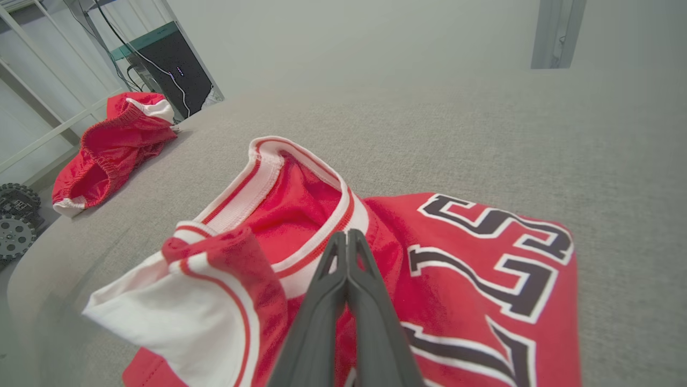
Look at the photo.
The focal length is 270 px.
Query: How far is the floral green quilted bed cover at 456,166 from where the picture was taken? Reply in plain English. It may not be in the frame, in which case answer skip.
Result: skip
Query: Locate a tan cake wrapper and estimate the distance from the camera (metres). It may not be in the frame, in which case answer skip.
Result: skip
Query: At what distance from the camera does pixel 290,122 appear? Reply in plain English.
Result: Somewhere near 0.321 m.
